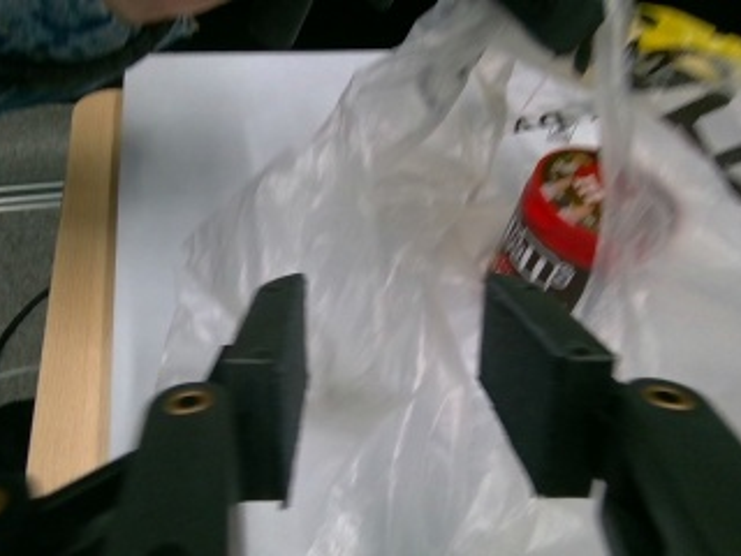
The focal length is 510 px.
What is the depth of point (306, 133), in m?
0.340
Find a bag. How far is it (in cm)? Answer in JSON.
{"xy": [373, 214], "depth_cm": 29.2}
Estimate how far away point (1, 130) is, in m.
1.267
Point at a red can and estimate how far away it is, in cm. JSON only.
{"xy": [547, 249], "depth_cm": 21.5}
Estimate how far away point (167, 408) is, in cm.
6.4
